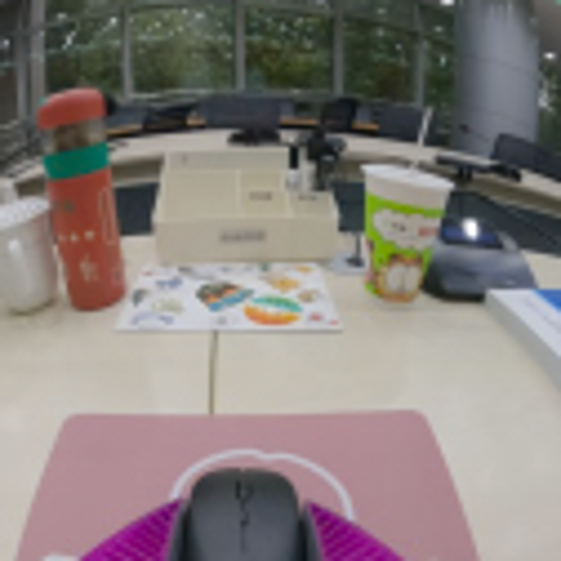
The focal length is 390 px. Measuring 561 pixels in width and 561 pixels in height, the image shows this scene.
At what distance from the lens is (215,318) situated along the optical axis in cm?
36.1

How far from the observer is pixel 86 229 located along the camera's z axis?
33.4cm

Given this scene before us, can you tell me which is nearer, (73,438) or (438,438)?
(73,438)

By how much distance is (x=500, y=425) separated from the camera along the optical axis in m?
0.25

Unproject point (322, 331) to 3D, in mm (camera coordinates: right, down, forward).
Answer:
(39, 45, 350)

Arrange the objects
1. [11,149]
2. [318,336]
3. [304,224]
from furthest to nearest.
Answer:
[11,149] → [304,224] → [318,336]

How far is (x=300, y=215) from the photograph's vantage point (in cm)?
48.2

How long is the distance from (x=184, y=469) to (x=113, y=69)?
16.812 feet

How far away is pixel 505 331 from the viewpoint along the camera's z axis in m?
0.37

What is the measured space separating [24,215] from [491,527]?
1.519 feet

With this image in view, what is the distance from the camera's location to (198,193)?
49.1 cm

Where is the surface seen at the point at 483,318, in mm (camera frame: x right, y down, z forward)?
(228, 32, 394)

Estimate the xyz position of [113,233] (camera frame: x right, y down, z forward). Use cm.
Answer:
(-16.3, -5.2, 36.3)

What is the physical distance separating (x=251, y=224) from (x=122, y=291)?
0.17 metres

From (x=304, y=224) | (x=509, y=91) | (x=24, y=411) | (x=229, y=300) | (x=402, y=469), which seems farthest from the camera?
(x=509, y=91)

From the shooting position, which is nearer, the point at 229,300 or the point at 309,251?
the point at 229,300

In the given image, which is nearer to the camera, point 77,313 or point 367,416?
point 367,416

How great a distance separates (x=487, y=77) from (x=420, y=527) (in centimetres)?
418.6

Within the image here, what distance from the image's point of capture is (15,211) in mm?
327

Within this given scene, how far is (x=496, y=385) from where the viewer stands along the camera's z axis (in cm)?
29.4

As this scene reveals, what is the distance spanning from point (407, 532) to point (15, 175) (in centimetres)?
190.9

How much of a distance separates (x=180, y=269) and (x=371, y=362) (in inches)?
10.04

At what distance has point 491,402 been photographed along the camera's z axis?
0.27 metres
